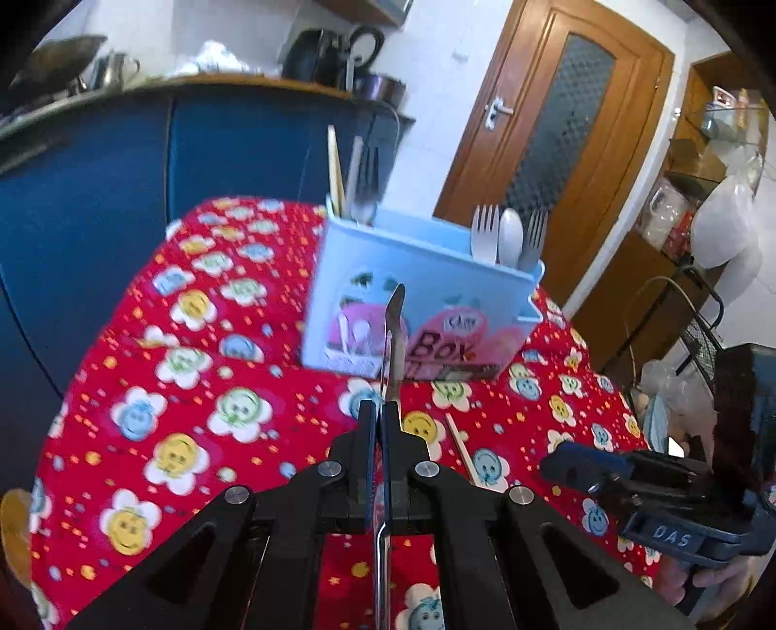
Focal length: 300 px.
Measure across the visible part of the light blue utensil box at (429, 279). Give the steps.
Actual span ≈ 12.7 cm
Edge pixels: (413, 379), (440, 220)
Span in the image = √((440 - 413)² + (379 - 220)²) = 161 px
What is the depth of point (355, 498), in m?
0.071
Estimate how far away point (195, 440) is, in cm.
14.7
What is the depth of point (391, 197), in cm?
151.5
